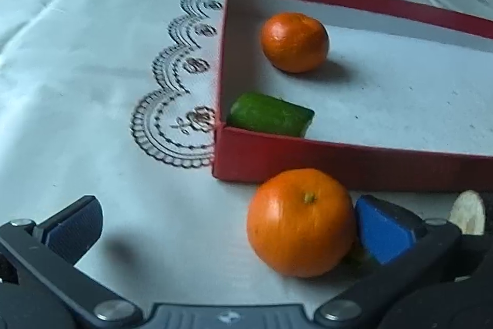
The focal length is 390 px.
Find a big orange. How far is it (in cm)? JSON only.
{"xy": [300, 221], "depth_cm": 12.8}
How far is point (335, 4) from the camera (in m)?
0.31
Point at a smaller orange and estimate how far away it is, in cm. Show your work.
Position in the image: (295, 41)
Edges: (259, 43), (329, 43)
Apparent span = 329 - 259 = 70 px
Actual span ≈ 4.5 cm
Depth = focal length × actual span / apparent span = 390 × 4.5 / 70 = 25.1 cm
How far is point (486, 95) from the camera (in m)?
0.27
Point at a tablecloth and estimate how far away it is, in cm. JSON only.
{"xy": [32, 67], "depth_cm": 23.4}
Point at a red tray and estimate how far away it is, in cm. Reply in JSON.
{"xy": [395, 166], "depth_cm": 16.6}
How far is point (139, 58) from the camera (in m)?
0.26
